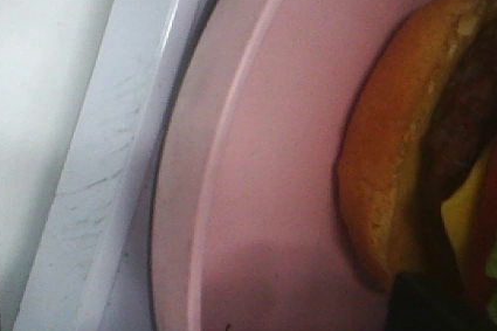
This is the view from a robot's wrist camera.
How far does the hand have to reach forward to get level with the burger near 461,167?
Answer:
5.9 cm or so.
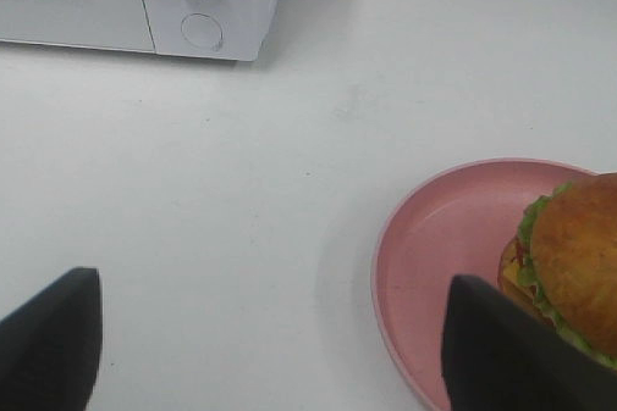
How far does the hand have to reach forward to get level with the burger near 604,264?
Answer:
14.6 cm or so.
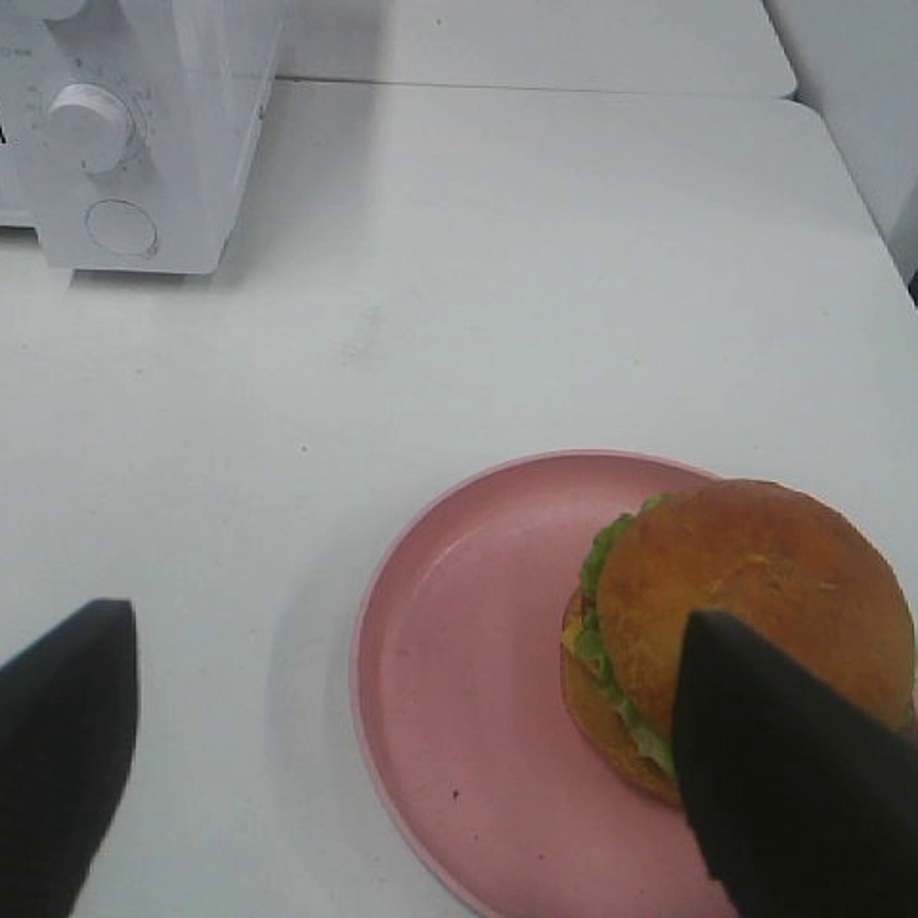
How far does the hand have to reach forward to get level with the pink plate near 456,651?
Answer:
22.8 cm or so.
